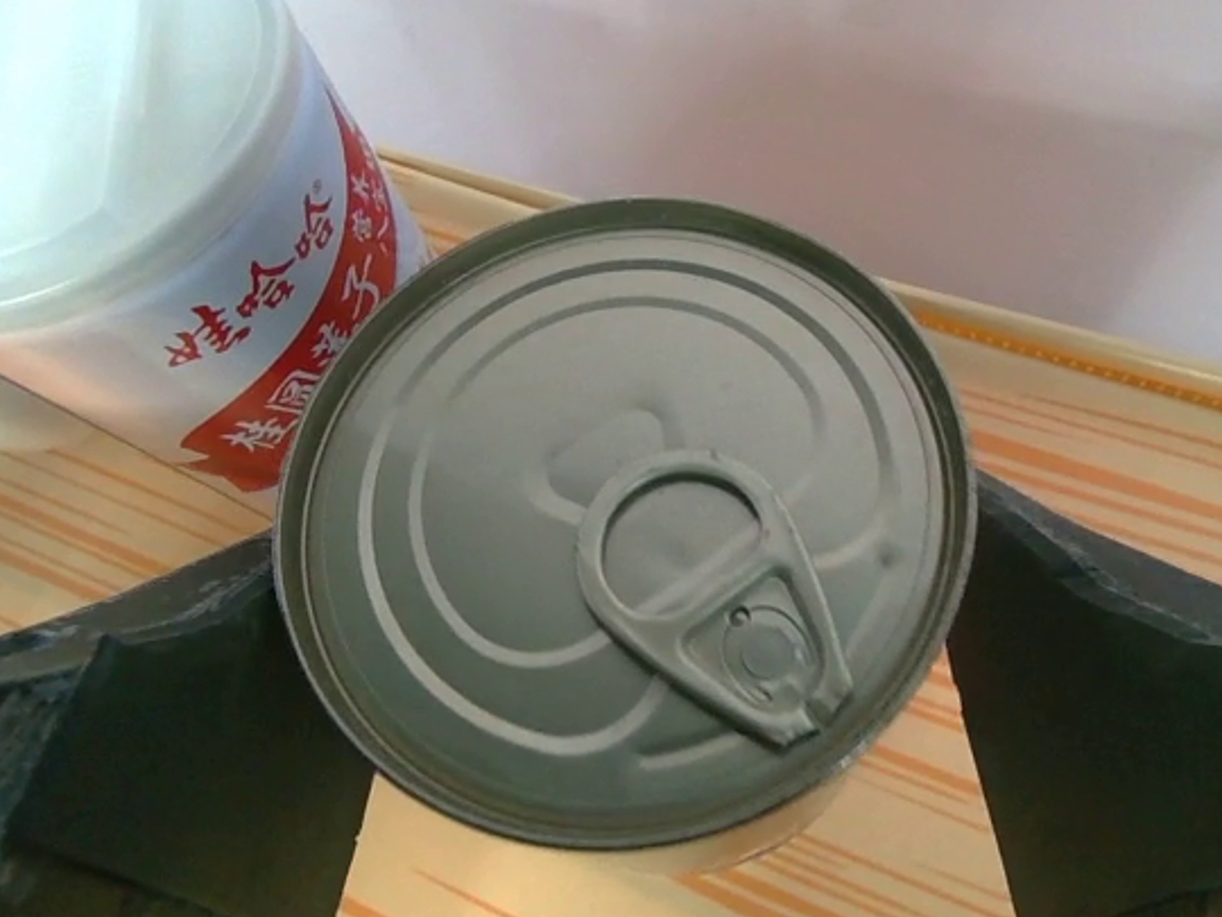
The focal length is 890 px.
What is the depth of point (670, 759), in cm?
8.3
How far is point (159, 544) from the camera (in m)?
0.211
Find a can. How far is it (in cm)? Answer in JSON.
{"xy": [625, 510], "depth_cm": 9.5}
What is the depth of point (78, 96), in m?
0.108
